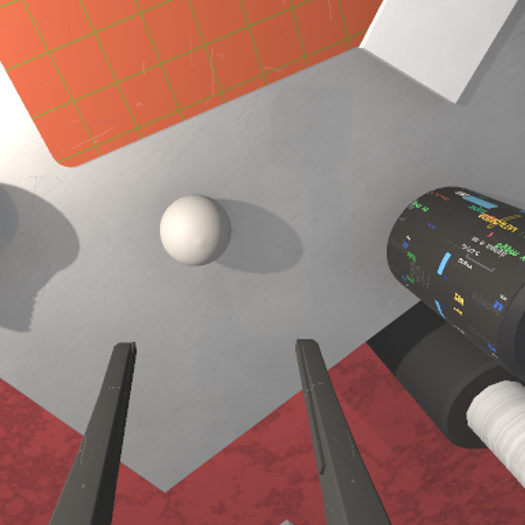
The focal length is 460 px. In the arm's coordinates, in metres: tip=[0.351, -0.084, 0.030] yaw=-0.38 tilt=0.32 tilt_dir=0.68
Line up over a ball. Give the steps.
Ball: pixel (196, 230)
Going straight down, the gripper lands at: (178, 221)
Gap right in the picture ~ 0.009 m
Gap up in the picture ~ -0.003 m
Picture right, in the arm's axes = (cos(yaw), sin(yaw)) = (cos(-0.38), sin(-0.38)) = (0.929, -0.371)
Picture up, in the arm's axes = (-sin(yaw), cos(yaw)) = (0.371, 0.929)
Move = gap right * picture right + gap up * picture up = 0.009 * (0.929, -0.371) + (-0.003) * (0.371, 0.929) = (0.007, -0.006) m
Goal = tip + move = (0.351, -0.084) + (0.007, -0.006) = (0.358, -0.090) m
Length of the move = sqrt(0.007**2 + (-0.006)**2) = 0.009 m
Lined up already (within 0.02 m)? 0.009 < 0.02, so yes
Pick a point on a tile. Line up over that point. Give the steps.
Tile: pixel (435, 40)
Going straight down, the gripper lands at: (178, 221)
Gap right in the picture ~ 0.148 m
Gap up in the picture ~ 0.085 m
Picture right, in the arm's axes = (cos(yaw), sin(yaw)) = (cos(-0.38), sin(-0.38)) = (0.929, -0.371)
Picture up, in the arm's axes = (-sin(yaw), cos(yaw)) = (0.371, 0.929)
Move = gap right * picture right + gap up * picture up = 0.148 * (0.929, -0.371) + 0.085 * (0.371, 0.929) = (0.169, 0.024) m
Goal = tip + move = (0.351, -0.084) + (0.169, 0.024) = (0.520, -0.060) m
Length of the move = sqrt(0.169**2 + 0.024**2) = 0.171 m
Lined up already (within 0.02 m)? 0.171 >= 0.02, so no
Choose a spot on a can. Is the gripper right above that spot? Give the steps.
Can: pixel (488, 276)
Going straight down, the gripper lands at: (178, 221)
Gap right in the picture ~ 0.141 m
Gap up in the picture ~ -0.019 m
Picture right, in the arm's axes = (cos(yaw), sin(yaw)) = (cos(-0.38), sin(-0.38)) = (0.929, -0.371)
Picture up, in the arm's axes = (-sin(yaw), cos(yaw)) = (0.371, 0.929)
Move = gap right * picture right + gap up * picture up = 0.141 * (0.929, -0.371) + (-0.019) * (0.371, 0.929) = (0.124, -0.070) m
Goal = tip + move = (0.351, -0.084) + (0.124, -0.070) = (0.475, -0.154) m
Length of the move = sqrt(0.124**2 + (-0.070)**2) = 0.142 m
Lined up (within 0.02 m)? 0.142 >= 0.02, so no
